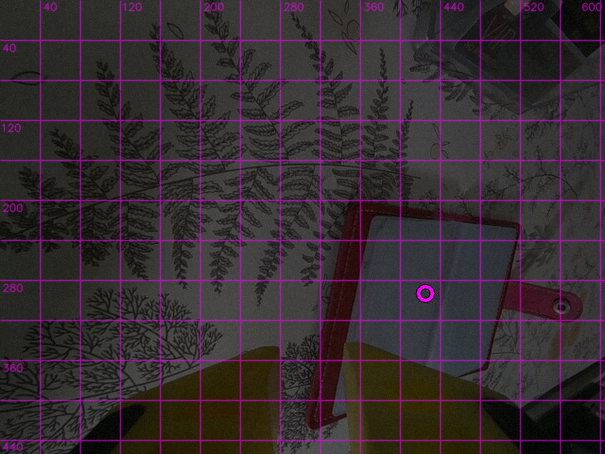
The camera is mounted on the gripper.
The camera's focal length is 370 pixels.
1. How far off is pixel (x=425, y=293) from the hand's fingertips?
roughly 11.1 cm
